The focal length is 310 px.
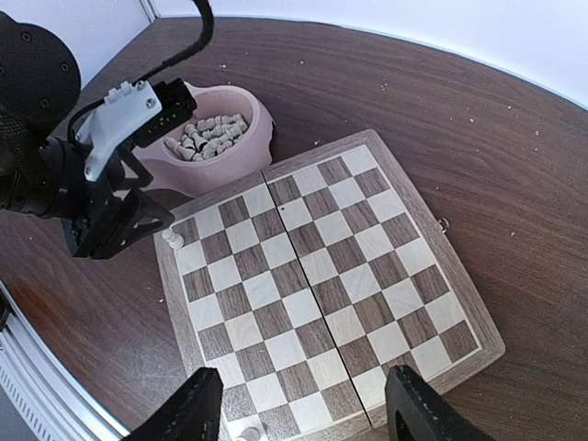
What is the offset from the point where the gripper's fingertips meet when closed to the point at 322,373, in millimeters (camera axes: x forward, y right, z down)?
(155, 19, 80)

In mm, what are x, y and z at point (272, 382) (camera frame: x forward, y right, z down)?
(248, -23, 145)

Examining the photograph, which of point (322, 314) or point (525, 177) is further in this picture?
point (525, 177)

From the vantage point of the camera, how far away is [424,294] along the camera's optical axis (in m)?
0.266

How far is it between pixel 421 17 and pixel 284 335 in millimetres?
541

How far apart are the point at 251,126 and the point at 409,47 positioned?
33.3 centimetres

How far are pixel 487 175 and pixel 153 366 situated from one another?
449 millimetres

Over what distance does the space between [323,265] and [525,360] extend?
239 mm

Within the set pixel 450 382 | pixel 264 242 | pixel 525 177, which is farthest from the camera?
pixel 525 177

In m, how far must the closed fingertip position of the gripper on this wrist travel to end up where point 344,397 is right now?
0.178

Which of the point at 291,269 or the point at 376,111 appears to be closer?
the point at 291,269

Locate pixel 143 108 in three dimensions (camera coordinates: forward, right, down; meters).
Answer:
(0.182, -0.103, -0.072)

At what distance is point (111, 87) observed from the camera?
21.02 inches

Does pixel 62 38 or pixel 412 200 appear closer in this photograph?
pixel 412 200

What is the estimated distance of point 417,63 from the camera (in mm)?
442

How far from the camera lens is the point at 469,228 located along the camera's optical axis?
1.027 feet

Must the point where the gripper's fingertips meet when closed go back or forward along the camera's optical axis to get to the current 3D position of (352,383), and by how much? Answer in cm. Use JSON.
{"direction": "forward", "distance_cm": 14.9}

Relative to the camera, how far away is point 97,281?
1.117 feet

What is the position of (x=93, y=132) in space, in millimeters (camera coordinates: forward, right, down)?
(186, -148, -61)

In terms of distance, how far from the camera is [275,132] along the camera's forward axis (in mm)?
405

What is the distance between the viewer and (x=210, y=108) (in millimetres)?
406

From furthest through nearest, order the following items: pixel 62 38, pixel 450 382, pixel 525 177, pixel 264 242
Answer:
pixel 62 38 → pixel 525 177 → pixel 264 242 → pixel 450 382

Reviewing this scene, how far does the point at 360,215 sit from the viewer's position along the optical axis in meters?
0.309

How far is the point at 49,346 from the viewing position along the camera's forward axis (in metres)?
0.305

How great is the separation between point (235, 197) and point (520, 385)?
0.368m

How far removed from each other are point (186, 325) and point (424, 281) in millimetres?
232

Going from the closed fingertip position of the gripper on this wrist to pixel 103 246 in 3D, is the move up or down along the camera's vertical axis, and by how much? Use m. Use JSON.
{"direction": "up", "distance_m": 0.032}
